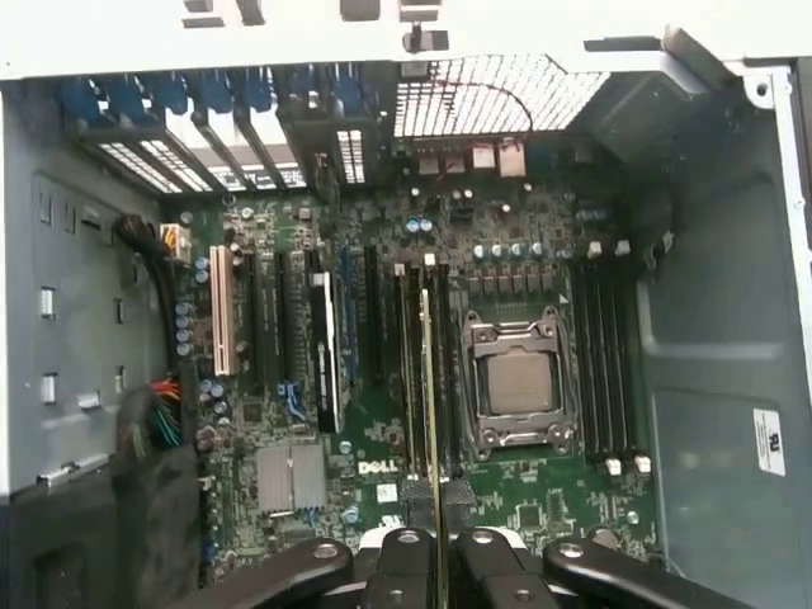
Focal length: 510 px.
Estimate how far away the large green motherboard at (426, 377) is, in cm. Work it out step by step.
Real size ~ 29.8 cm
Edge pixels: (199, 397), (633, 360)
Apparent size = sqrt((633 - 199)**2 + (397 - 360)**2) = 436 px
Distance = focal length * real size / apparent size = 510 * 29.8 / 436 = 34.9 cm
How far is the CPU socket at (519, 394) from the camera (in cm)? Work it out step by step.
Real size ~ 8.4 cm
Edge pixels: (512, 322), (524, 445)
Apparent size = sqrt((524 - 512)**2 + (445 - 322)**2) = 124 px
Distance = focal length * real size / apparent size = 510 * 8.4 / 124 = 34.5 cm
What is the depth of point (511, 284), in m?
0.352
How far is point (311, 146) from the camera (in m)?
0.274
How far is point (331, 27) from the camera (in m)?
0.205
